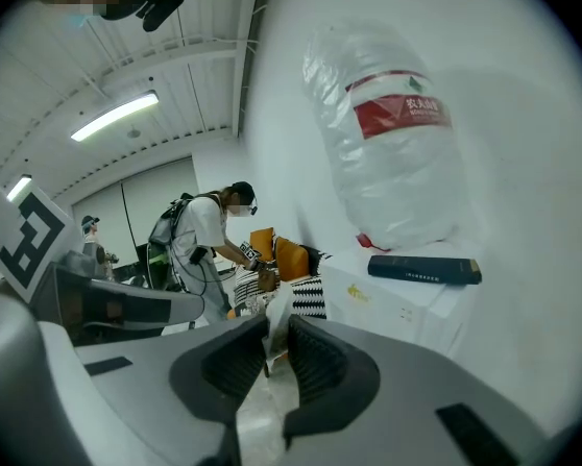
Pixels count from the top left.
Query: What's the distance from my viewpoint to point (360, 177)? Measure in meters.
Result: That's 0.249m.
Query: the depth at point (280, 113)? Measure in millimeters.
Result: 1076mm, roughly.
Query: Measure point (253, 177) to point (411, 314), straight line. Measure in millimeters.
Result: They're about 2626mm apart.
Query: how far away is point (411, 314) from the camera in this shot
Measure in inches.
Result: That's 6.5in.
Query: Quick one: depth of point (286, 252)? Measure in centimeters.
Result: Depth: 121.8cm.
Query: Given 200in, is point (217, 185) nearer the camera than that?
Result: Yes
